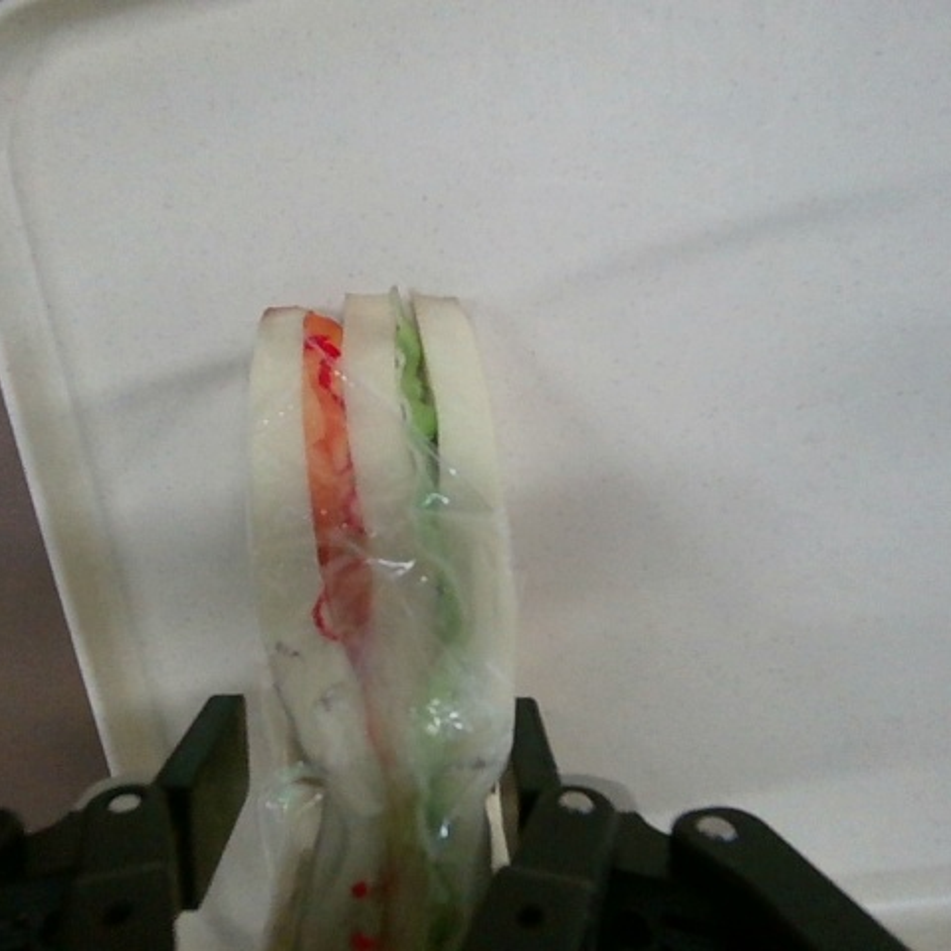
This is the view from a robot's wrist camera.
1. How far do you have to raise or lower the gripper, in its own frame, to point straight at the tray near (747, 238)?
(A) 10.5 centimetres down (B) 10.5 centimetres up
(B) 10.5 centimetres up
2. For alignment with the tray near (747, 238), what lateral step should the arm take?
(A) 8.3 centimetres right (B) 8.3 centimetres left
(A) 8.3 centimetres right
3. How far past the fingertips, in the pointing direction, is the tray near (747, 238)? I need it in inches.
1.0 inches.
